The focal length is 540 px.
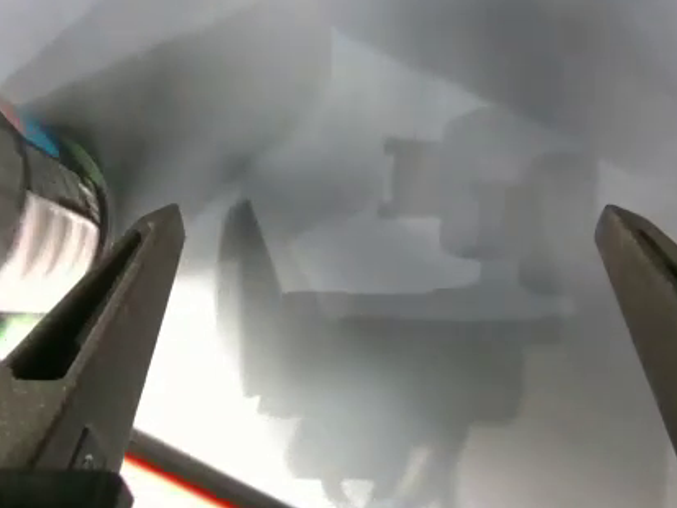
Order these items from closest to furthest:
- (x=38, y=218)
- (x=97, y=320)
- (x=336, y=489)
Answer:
1. (x=97, y=320)
2. (x=38, y=218)
3. (x=336, y=489)

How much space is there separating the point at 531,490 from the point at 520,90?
0.404 feet

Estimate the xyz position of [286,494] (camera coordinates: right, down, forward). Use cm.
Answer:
(-1.5, 6.8, 15.5)

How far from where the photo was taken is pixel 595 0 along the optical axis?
180 mm

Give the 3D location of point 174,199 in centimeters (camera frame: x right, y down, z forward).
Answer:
(-5.0, -1.7, 16.5)

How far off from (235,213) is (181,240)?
0.041 meters

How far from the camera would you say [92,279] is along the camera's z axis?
9.6 centimetres

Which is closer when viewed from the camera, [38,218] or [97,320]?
[97,320]

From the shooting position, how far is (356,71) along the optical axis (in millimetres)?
173

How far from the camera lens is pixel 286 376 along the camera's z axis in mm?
159

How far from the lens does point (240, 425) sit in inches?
6.16

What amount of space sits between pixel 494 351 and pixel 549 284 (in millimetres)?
27

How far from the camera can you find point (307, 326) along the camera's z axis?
16.1cm

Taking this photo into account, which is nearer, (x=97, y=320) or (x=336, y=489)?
(x=97, y=320)

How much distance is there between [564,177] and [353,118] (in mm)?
70

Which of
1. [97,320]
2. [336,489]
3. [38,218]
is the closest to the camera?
[97,320]

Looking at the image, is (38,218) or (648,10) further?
(648,10)

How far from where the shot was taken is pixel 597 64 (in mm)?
176

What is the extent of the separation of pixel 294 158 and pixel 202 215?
0.109 feet

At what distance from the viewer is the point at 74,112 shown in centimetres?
16.8

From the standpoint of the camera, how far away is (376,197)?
167 millimetres

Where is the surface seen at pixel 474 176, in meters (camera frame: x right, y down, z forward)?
(0.043, -0.024, 0.169)

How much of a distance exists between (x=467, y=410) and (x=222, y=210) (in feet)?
0.311
